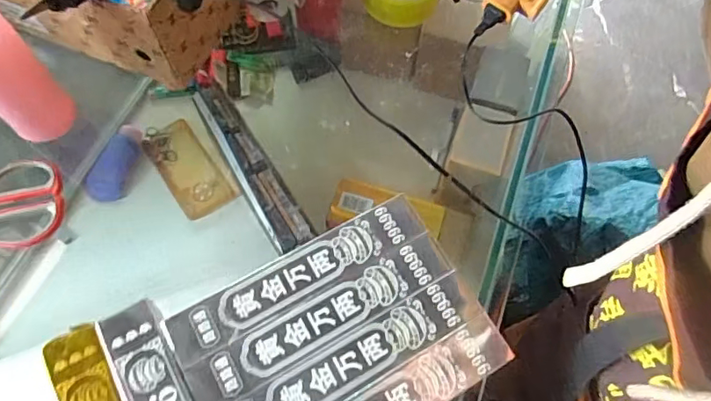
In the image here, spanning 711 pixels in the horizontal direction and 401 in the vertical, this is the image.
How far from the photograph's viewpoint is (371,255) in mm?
462

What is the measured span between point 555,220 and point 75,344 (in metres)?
0.847

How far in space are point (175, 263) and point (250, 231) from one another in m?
0.108

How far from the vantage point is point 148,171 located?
784 millimetres

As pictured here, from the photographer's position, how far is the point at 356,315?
0.440 m

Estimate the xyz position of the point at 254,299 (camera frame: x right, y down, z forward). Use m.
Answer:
(-0.084, 0.082, 0.442)

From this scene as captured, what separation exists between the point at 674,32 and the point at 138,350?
6.259ft

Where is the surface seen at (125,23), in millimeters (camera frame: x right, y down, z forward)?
(-216, -166, 490)

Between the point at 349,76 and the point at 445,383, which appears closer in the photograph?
the point at 445,383

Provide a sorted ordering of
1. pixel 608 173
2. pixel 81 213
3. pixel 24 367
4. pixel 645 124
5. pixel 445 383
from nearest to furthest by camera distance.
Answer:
1. pixel 445 383
2. pixel 24 367
3. pixel 81 213
4. pixel 608 173
5. pixel 645 124

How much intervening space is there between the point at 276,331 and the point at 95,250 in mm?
418

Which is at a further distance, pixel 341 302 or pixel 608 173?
pixel 608 173

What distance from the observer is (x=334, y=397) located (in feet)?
1.355

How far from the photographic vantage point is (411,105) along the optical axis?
0.857m

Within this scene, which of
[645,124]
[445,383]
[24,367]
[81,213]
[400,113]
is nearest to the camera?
[445,383]

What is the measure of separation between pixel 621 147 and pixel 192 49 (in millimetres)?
1484

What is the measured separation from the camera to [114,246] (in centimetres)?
73.2

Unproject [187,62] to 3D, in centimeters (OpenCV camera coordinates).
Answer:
(-17.7, -14.6, 55.2)

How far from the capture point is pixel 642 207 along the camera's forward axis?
87.4 centimetres

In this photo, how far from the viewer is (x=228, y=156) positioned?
703 millimetres

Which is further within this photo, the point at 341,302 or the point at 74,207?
the point at 74,207

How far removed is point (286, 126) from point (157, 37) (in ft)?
1.149

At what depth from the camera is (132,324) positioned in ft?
1.420
